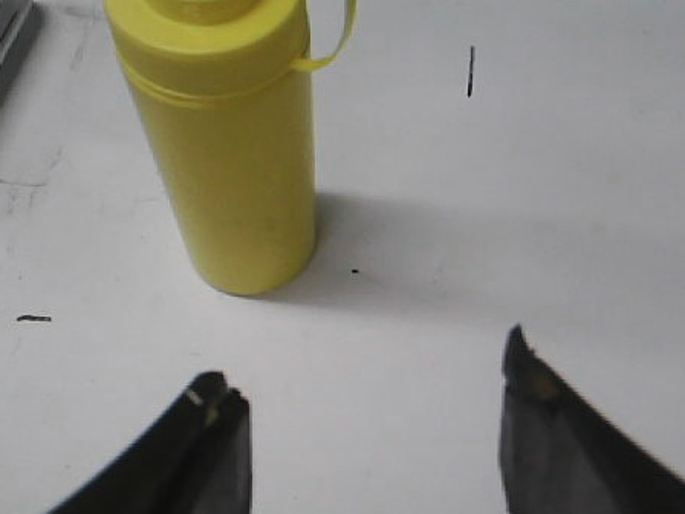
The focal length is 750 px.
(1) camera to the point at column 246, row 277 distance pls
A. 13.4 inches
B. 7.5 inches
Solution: A.
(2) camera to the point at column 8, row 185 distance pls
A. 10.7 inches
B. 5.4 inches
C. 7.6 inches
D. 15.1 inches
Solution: D.
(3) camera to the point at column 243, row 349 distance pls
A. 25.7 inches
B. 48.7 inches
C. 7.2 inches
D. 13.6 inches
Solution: D.
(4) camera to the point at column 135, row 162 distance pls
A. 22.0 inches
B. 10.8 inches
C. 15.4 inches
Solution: C.
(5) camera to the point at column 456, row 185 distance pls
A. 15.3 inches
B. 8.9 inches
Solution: A.
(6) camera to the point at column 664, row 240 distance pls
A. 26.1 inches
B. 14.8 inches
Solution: B.
